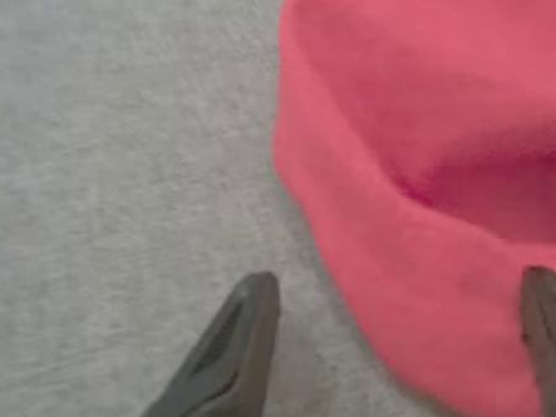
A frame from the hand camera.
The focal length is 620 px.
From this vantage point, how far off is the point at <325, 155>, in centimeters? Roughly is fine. 11
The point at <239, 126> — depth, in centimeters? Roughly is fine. 14
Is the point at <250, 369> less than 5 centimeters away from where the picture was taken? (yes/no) no
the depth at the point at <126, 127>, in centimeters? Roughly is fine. 14
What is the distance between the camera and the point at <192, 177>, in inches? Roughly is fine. 5
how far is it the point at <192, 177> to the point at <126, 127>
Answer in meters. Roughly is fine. 0.02
